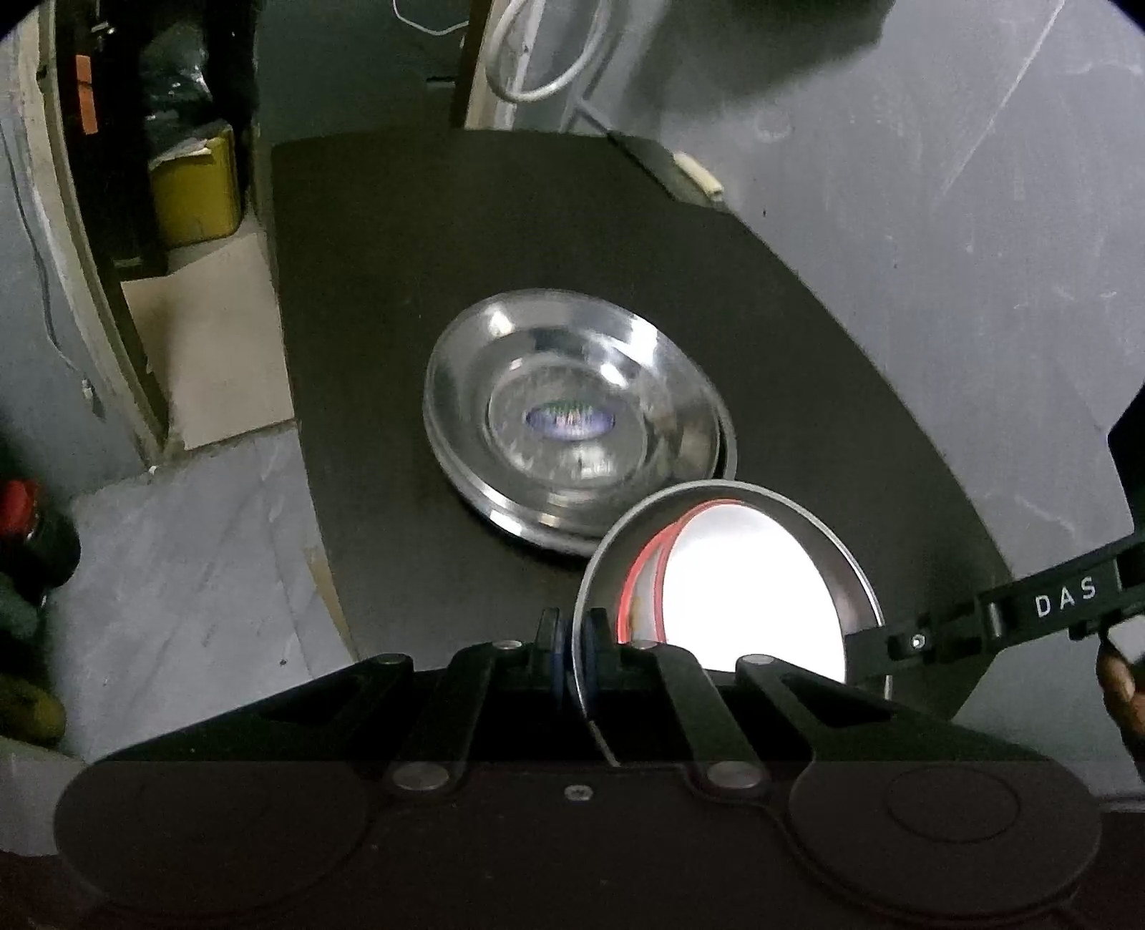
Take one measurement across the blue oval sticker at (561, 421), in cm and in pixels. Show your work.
True size ≈ 5.1 cm
Edges: (526, 421), (615, 421)
Size in pixels = 615 - 526 = 89 px
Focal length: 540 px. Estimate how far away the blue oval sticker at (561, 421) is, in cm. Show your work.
Distance from the camera = focal length · true size / size in pixels = 540 · 5.1 / 89 = 30.9 cm
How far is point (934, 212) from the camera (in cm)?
34.7
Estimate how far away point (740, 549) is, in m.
0.178
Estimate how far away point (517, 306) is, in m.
0.293
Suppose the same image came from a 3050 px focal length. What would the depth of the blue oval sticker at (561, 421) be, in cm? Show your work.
Distance from the camera = focal length · true size / size in pixels = 3050 · 5.1 / 89 = 174.8 cm
